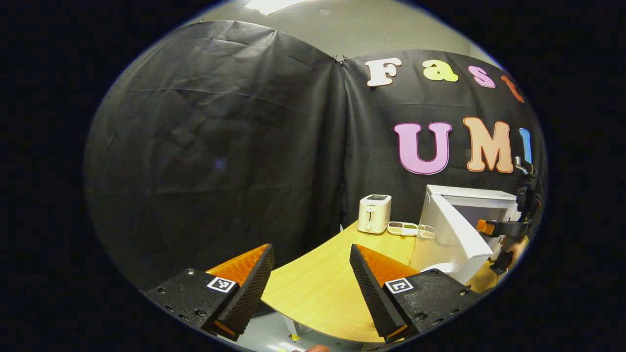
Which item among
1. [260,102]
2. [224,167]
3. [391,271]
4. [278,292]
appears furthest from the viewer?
[260,102]

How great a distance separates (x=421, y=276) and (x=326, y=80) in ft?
3.142

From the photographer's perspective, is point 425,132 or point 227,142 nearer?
point 227,142

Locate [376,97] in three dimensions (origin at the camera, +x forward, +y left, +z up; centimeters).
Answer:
(73.1, -36.7, 53.2)

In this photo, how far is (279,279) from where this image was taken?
10.94 inches

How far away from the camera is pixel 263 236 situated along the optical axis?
475 mm

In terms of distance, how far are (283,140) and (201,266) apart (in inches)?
22.08

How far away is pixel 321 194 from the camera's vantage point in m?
0.724

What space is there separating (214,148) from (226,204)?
18.1 cm

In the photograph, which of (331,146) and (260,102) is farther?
(331,146)

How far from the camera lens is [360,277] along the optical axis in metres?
0.092

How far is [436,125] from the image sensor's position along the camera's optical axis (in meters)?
0.526

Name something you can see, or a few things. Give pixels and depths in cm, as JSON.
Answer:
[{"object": "small cream toaster", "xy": [374, 213], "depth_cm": 52.7}]

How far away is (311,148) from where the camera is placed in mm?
630

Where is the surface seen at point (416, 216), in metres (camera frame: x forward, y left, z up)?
(0.640, -0.523, -0.213)

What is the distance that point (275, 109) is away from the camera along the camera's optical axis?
50.8 centimetres

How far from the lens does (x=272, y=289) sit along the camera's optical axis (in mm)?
242

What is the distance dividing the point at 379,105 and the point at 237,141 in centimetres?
75.4
